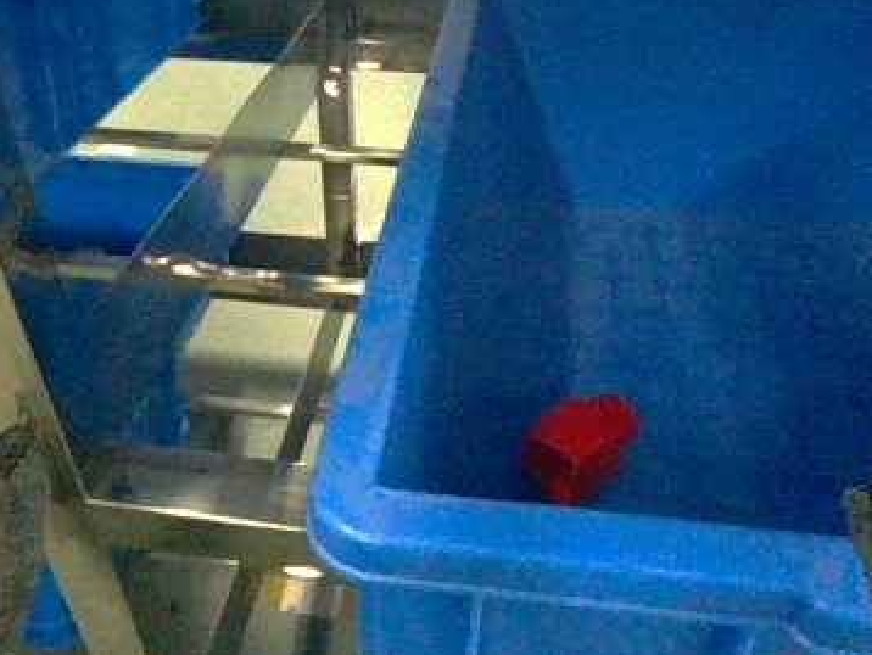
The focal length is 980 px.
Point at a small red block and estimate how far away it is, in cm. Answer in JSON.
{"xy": [576, 441], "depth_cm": 45.3}
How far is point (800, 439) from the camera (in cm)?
51.6
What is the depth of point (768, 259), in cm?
64.8
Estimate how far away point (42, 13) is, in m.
0.728
